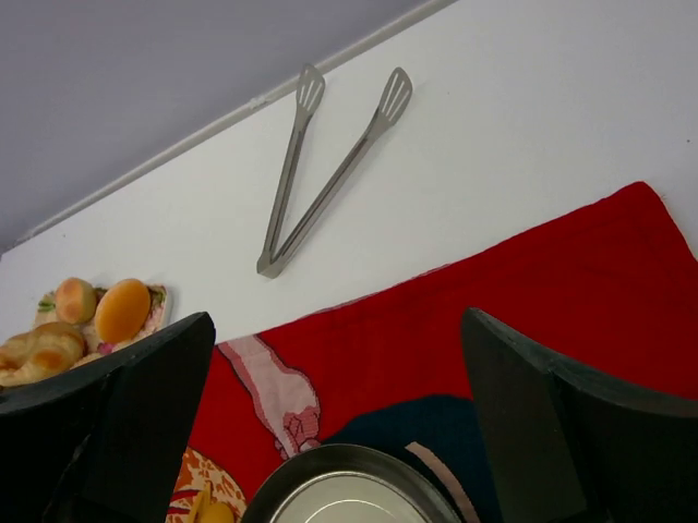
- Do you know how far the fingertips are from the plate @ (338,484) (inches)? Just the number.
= 10.3
